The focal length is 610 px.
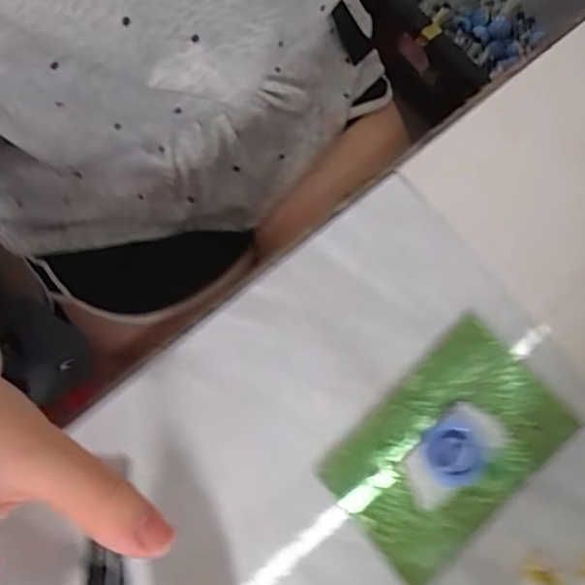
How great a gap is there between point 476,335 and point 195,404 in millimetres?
132

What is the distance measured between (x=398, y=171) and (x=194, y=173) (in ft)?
0.584

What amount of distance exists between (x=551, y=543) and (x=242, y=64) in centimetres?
28.6

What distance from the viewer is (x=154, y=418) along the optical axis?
10.50 inches

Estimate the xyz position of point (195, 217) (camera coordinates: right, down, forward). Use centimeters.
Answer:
(-7.1, -5.5, 44.4)

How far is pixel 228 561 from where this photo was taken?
0.253 metres

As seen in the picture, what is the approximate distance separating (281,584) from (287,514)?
0.028 meters

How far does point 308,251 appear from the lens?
28.4cm

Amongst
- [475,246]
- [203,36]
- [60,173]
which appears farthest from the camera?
[60,173]

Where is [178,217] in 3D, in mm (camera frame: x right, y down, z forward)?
(-83, -55, 443)

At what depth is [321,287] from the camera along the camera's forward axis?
0.282 m

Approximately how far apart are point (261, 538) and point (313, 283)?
11.4 cm

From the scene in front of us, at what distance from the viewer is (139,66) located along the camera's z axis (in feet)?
1.017

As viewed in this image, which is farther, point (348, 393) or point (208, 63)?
point (208, 63)

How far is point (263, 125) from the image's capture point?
17.15 inches

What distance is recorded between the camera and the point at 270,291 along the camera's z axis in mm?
280

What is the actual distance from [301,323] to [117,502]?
0.378ft

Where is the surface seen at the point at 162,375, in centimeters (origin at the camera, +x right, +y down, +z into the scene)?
(-5.8, 3.7, 27.0)

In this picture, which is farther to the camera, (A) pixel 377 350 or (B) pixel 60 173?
(B) pixel 60 173

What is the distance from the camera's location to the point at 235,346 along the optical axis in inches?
10.79

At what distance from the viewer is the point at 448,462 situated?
10.13 inches

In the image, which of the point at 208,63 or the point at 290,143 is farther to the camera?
the point at 290,143

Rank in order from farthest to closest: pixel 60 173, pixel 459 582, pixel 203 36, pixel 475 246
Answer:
pixel 60 173
pixel 203 36
pixel 475 246
pixel 459 582
